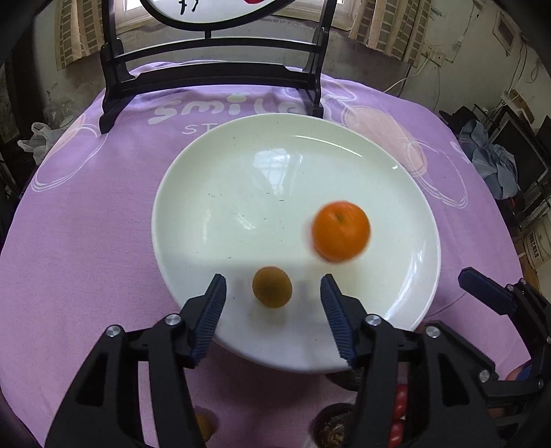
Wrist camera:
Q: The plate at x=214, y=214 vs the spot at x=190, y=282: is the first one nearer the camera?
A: no
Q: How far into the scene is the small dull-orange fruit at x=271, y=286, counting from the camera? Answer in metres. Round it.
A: Somewhere near 0.13 m.
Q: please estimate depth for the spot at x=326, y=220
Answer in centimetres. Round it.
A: Roughly 15 cm from the viewpoint.
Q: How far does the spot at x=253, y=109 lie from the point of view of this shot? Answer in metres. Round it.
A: Estimated at 0.27 m.
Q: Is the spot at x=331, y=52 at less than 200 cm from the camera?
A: yes
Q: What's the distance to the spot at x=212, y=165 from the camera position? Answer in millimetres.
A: Looks like 195 mm.
